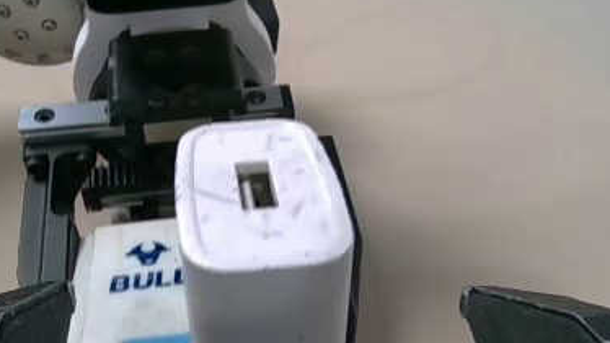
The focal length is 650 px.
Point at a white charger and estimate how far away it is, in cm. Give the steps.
Position in the image: (261, 206)
Edges: (189, 306), (348, 290)
Apparent size = √((348 − 189)² + (306 − 290)²) = 160 px
Physical size ≈ 2.4 cm
Distance = focal length × physical size / apparent size = 650 × 2.4 / 160 = 9.8 cm
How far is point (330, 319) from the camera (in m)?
0.098
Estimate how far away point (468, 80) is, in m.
0.334
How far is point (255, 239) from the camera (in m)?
0.095
